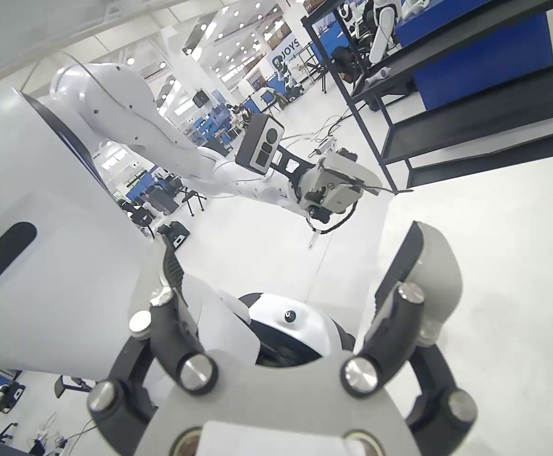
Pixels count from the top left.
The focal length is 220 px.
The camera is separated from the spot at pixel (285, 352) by 84.6 cm.
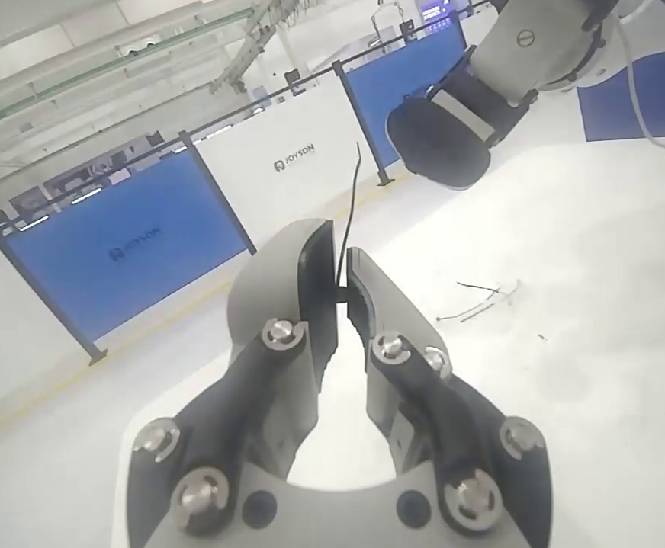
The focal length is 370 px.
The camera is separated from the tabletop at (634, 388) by 28.3 cm.
